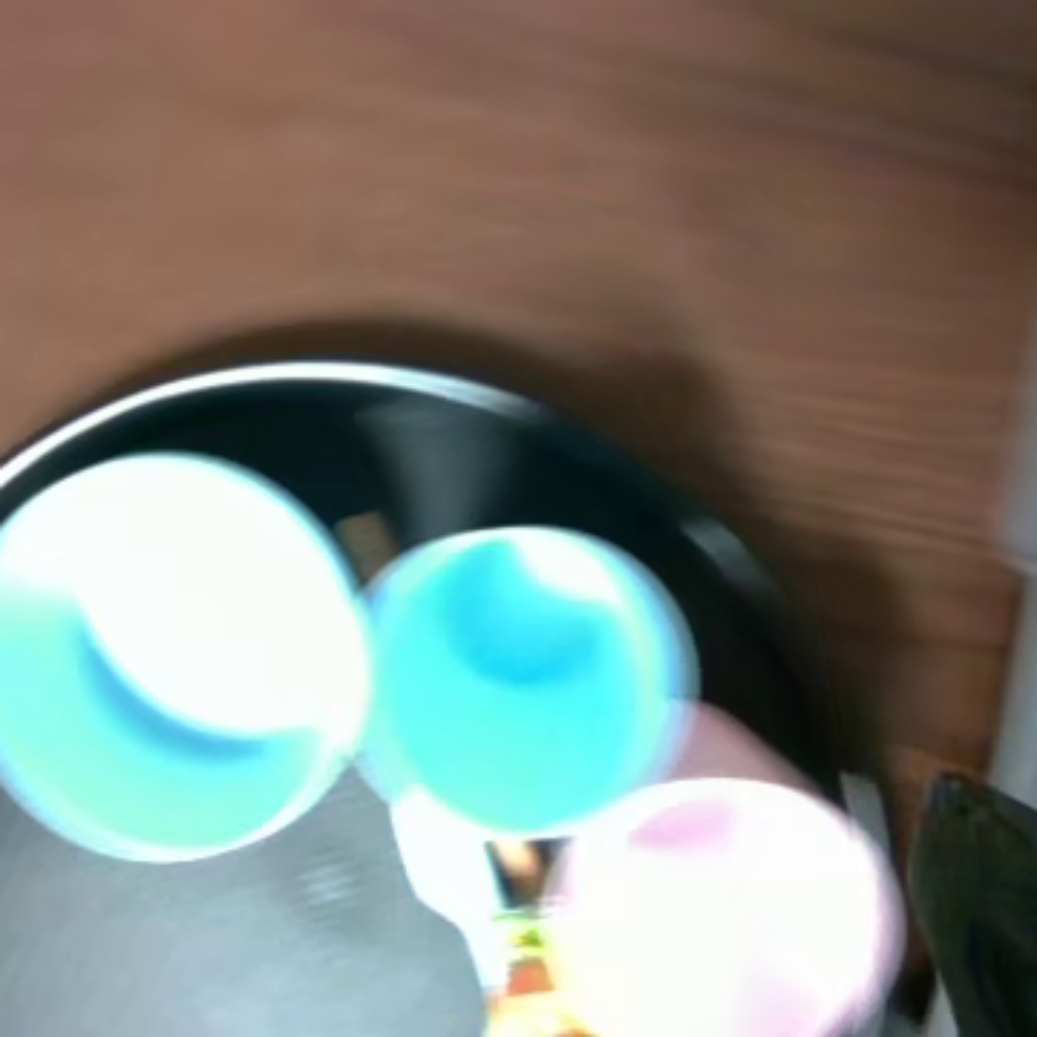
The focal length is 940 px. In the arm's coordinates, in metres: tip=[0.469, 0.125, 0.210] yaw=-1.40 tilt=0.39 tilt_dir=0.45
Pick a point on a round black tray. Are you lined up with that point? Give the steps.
Round black tray: pixel (315, 952)
Spot straight below the gripper: (516, 585)
Offset right in the image ~ -0.070 m
Offset up in the image ~ -0.131 m
Image right, in the arm's axes = (cos(yaw), sin(yaw)) = (cos(-1.40), sin(-1.40)) = (0.170, -0.985)
Image up, in the arm's axes = (-sin(yaw), cos(yaw)) = (0.985, 0.170)
Move = offset right * image right + offset up * image up = -0.070 * (0.170, -0.985) + (-0.131) * (0.985, 0.170) = (-0.141, 0.047) m
Target = tip + move = (0.469, 0.125) + (-0.141, 0.047) = (0.328, 0.172) m
Length of the move = sqrt((-0.141)**2 + 0.047**2) = 0.149 m
Lined up (within 0.02 m)? 0.149 >= 0.02, so no
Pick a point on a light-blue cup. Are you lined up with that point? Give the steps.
Light-blue cup: pixel (162, 643)
Spot straight below the gripper: (516, 585)
Offset right in the image ~ -0.119 m
Offset up in the image ~ -0.021 m
Image right, in the arm's axes = (cos(yaw), sin(yaw)) = (cos(-1.40), sin(-1.40)) = (0.170, -0.985)
Image up, in the arm's axes = (-sin(yaw), cos(yaw)) = (0.985, 0.170)
Move = offset right * image right + offset up * image up = -0.119 * (0.170, -0.985) + (-0.021) * (0.985, 0.170) = (-0.041, 0.114) m
Target = tip + move = (0.469, 0.125) + (-0.041, 0.114) = (0.428, 0.239) m
Length of the move = sqrt((-0.041)**2 + 0.114**2) = 0.121 m
Lined up (within 0.02 m)? 0.121 >= 0.02, so no
